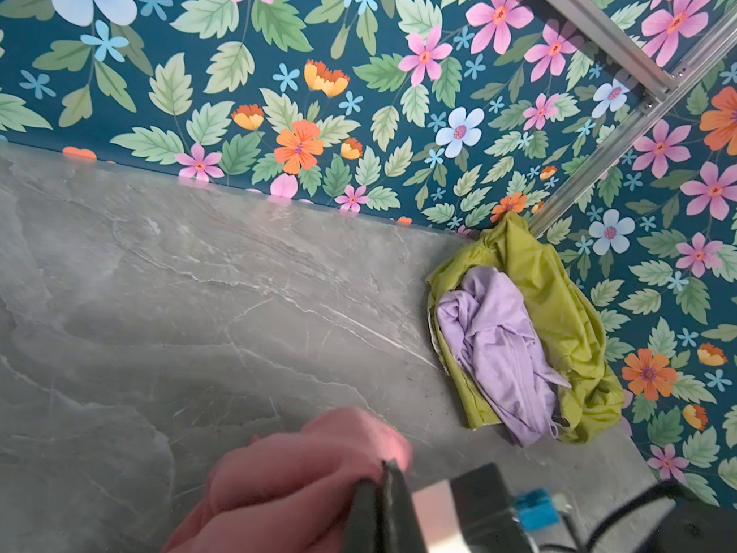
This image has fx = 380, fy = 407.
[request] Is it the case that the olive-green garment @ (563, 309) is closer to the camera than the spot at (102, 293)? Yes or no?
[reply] no
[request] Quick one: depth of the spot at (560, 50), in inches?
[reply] 22.3 inches.
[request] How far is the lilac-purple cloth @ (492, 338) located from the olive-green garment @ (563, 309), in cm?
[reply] Somewhere around 13.1 centimeters.
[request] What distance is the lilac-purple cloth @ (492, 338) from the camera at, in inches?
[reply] The depth is 20.5 inches.
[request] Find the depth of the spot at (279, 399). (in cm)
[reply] I'd say 39.5 centimeters.
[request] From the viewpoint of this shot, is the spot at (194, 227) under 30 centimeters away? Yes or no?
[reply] no
